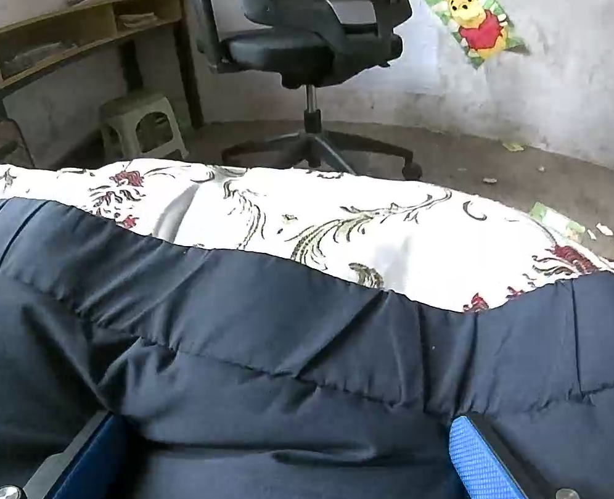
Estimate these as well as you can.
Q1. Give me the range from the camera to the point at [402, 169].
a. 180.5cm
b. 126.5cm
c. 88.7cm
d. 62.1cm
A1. b. 126.5cm

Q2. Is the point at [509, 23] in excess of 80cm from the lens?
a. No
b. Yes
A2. b. Yes

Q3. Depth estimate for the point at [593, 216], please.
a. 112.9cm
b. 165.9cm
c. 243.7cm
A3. a. 112.9cm

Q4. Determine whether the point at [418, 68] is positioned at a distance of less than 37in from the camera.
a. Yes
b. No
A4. b. No

